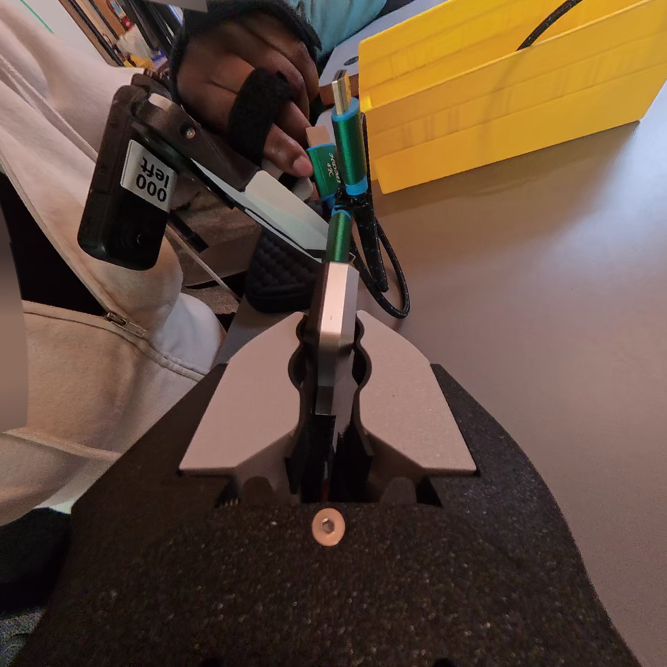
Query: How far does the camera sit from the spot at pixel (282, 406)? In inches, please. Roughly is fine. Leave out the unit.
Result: 3
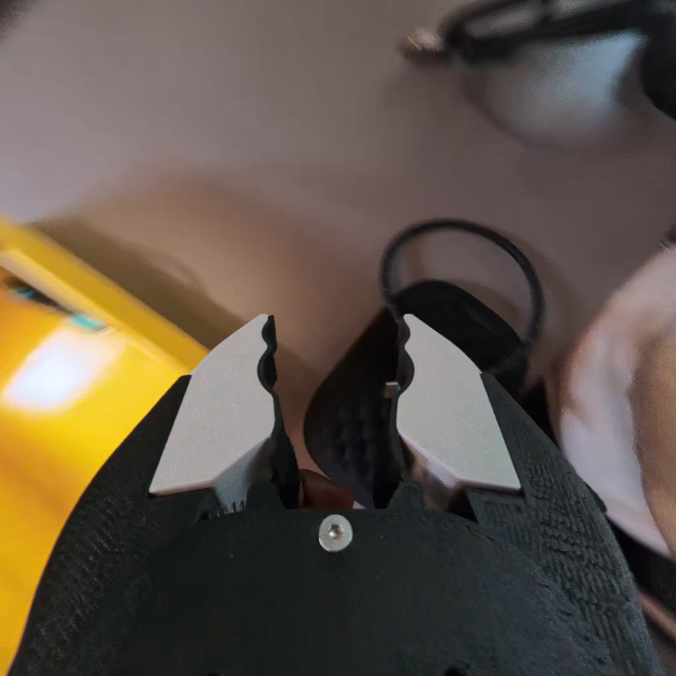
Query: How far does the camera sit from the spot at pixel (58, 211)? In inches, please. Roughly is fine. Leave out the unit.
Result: 10
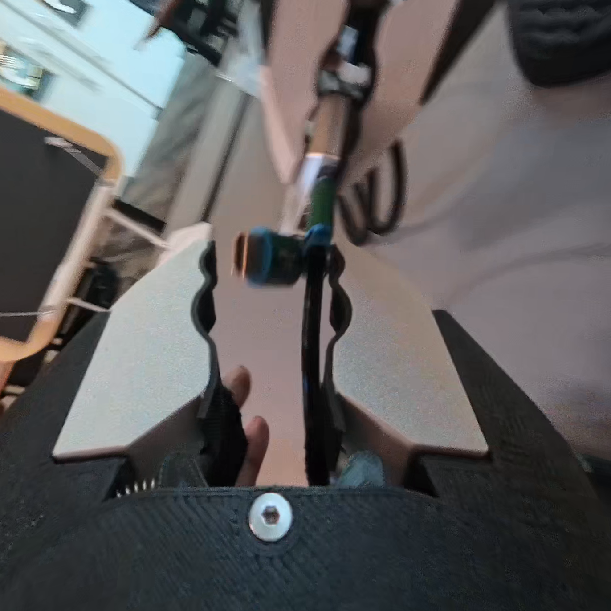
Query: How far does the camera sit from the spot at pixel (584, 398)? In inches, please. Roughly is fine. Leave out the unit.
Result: 8
